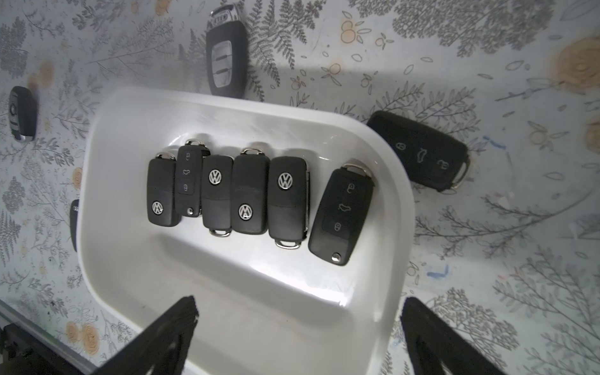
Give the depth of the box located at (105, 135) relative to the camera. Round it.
About 18 cm.

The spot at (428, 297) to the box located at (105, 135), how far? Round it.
About 28 cm.

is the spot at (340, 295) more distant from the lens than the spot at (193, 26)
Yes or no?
No.

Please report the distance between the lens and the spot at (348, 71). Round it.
About 17 cm.

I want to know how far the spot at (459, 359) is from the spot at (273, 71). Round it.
About 20 cm.

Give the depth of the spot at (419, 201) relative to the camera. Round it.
About 15 cm.

